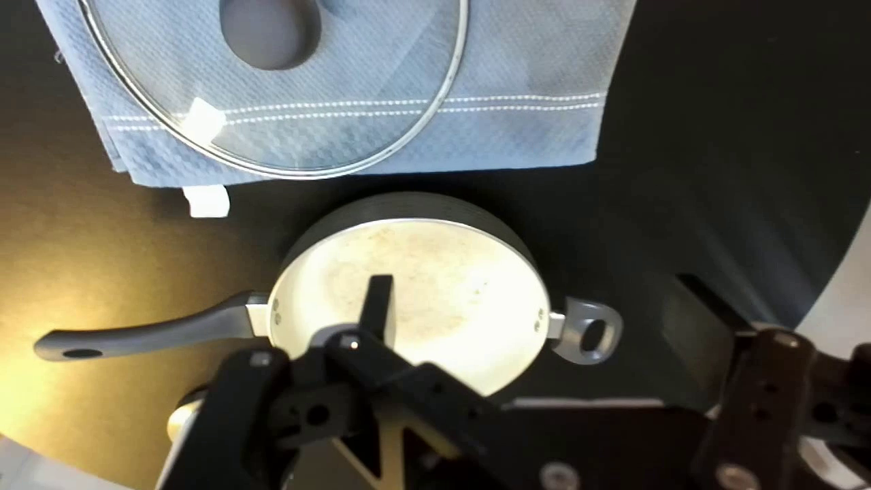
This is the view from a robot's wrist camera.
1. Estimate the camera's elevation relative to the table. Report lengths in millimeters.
roughly 396 mm
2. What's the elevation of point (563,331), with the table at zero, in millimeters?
roughly 64 mm
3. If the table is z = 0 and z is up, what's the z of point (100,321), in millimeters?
roughly 0 mm
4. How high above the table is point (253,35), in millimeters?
roughly 63 mm
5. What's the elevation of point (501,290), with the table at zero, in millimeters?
roughly 15 mm
